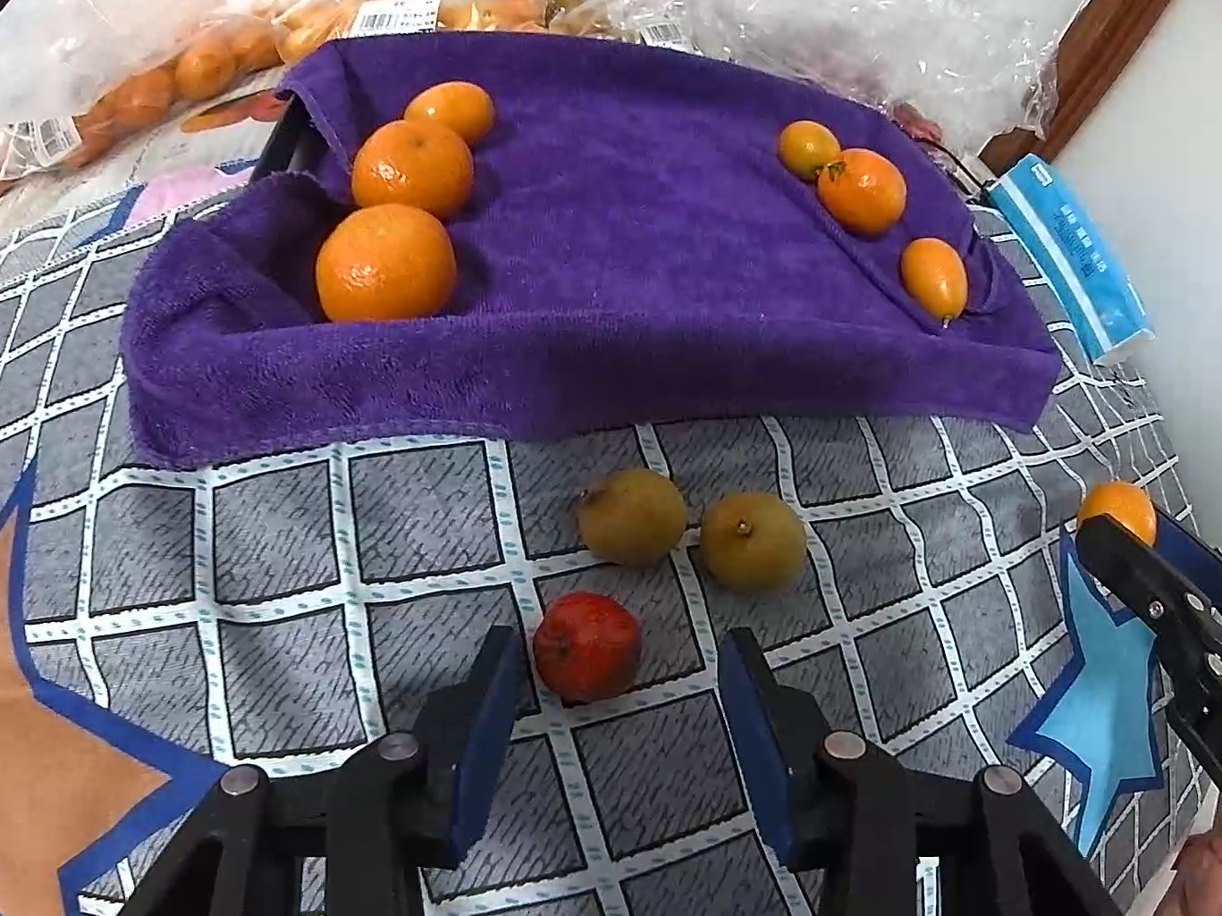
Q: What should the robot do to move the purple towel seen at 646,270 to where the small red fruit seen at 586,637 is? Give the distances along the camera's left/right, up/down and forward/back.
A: left by 1.6cm, then down by 10.8cm, then back by 6.8cm
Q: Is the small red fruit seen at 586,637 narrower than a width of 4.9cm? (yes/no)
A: yes
